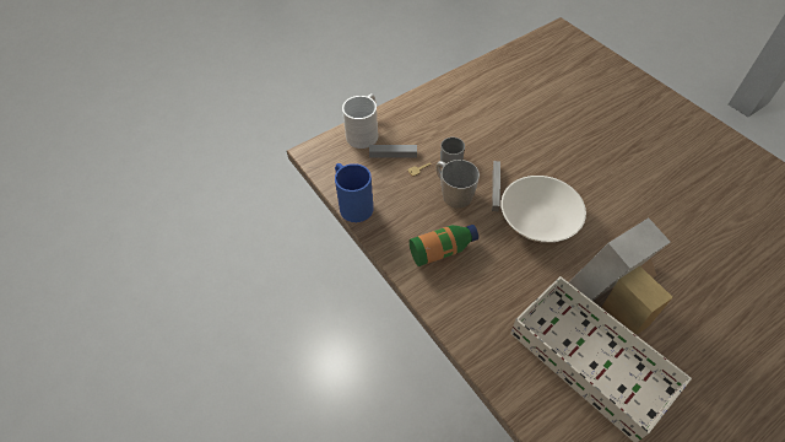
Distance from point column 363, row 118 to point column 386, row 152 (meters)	0.088
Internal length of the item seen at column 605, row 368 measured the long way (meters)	0.233
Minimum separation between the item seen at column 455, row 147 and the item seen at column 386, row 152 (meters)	0.048
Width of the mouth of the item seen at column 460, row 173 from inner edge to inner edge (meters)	0.069
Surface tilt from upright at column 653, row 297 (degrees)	90
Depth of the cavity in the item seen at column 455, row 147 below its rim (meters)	0.038
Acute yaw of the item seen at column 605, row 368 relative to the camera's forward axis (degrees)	41
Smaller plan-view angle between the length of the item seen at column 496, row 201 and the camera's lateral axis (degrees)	83
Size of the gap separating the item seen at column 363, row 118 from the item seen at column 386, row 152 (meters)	0.011
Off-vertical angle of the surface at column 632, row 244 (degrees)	80
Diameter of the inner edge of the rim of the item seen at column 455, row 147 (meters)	0.046
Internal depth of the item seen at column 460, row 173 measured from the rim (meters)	0.066
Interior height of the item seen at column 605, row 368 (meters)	0.051
